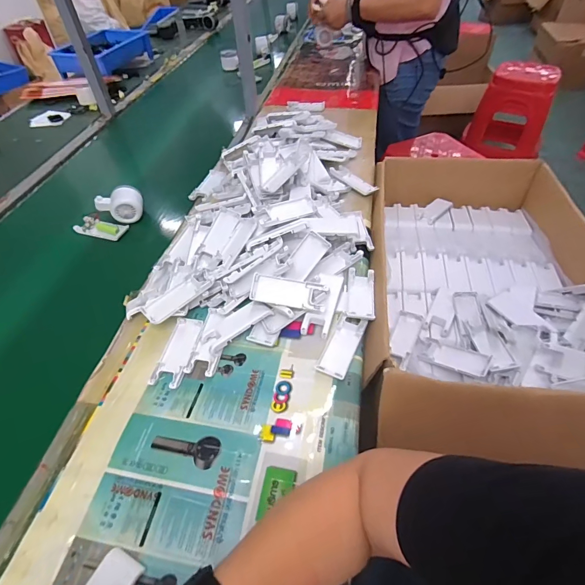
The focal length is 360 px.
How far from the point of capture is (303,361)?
47.8 centimetres

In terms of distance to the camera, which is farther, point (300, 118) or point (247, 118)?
point (247, 118)

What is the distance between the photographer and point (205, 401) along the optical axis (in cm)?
44.7

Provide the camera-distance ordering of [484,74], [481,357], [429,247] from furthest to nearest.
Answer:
[484,74] → [429,247] → [481,357]

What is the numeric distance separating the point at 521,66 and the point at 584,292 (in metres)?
1.57

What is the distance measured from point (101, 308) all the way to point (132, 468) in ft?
1.18

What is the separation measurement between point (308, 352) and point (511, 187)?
645 millimetres

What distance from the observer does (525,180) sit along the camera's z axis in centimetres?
77.4

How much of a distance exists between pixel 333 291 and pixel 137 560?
0.38 meters

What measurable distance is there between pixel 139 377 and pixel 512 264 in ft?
2.19

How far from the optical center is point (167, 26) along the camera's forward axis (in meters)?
1.61

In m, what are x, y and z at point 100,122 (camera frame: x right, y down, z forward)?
(-0.549, -0.485, 1.028)

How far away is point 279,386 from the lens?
458 mm

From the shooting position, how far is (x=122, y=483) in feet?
1.28

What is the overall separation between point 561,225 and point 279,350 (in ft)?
1.86

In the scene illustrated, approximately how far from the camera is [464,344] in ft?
1.79

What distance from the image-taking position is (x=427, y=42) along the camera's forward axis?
107.3 cm

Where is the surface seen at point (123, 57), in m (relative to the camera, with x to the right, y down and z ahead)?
(-0.608, -0.849, 1.299)

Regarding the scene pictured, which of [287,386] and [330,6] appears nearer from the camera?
[287,386]

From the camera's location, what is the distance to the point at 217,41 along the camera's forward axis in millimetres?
1610

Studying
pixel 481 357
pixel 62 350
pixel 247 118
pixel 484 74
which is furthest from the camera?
pixel 484 74

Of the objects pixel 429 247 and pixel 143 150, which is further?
pixel 143 150

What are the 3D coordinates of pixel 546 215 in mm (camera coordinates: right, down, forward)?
(500, -152, 711)
